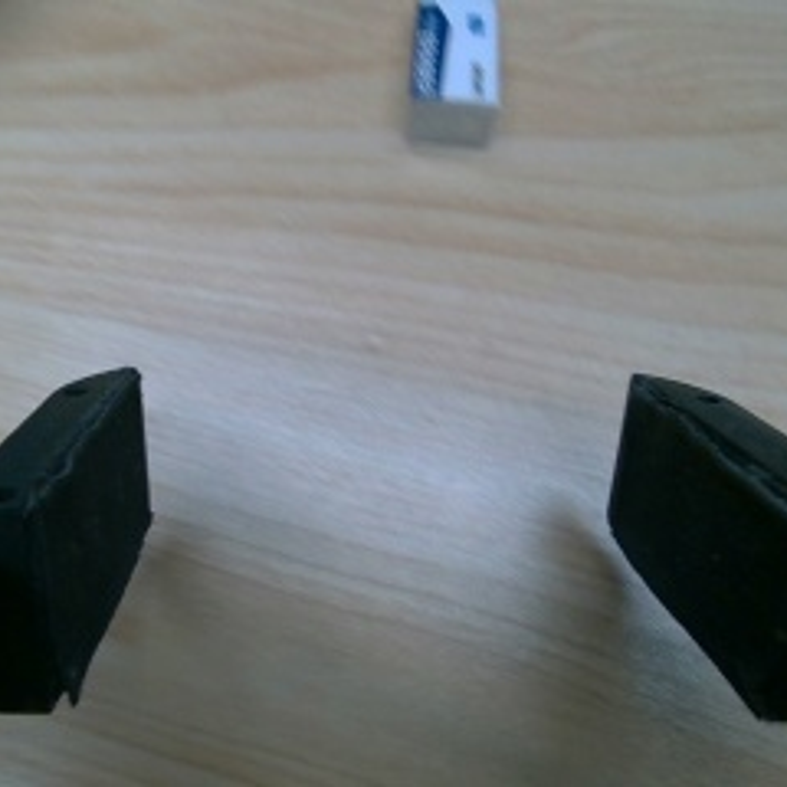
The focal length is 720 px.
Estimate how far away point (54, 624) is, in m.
0.07
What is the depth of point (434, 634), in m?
0.10
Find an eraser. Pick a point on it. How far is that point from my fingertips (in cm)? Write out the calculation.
Where the fingertips would meet: pixel (376, 434), depth: about 11.2 cm
Eraser: pixel (457, 50), depth: about 14.7 cm
Forward = object depth - fingertip depth = 14.7 - 11.2 = 3.5 cm
Right of the fingertips: about 2.0 cm
Down from the fingertips: about -7.7 cm
Distance = sqrt(forward^2 + right^2 + down^2) = sqrt(3.5^2 + 2.0^2 + (-7.7)^2) = 8.7 cm
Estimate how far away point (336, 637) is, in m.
0.10
